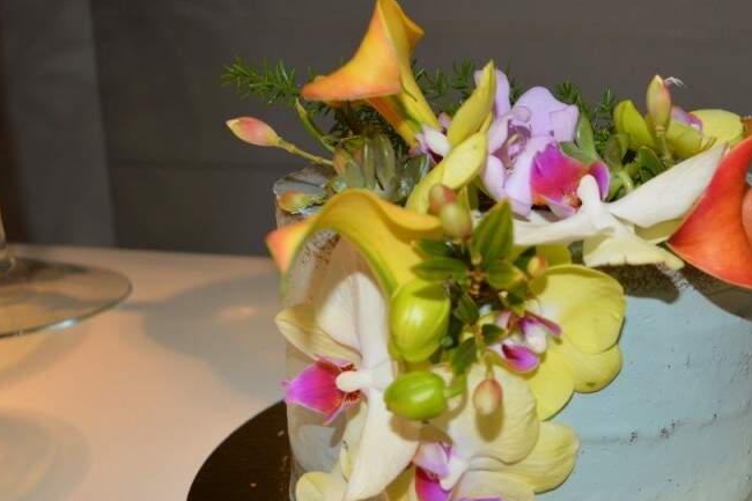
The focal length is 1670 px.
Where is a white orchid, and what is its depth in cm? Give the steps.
Pixel: (627, 216)
Endpoints: (518, 244), (717, 167)
Size in pixels = sqrt((717 - 518)^2 + (244 - 167)^2) = 213 px
Real size: about 7.1 cm
Distance from the camera = focal length * real size / size in pixels = 1670 * 7.1 / 213 = 55.7 cm
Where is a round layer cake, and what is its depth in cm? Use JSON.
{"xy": [656, 424], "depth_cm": 59.9}
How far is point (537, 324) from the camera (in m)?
0.561
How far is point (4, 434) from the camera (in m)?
0.756
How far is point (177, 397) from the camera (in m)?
0.805
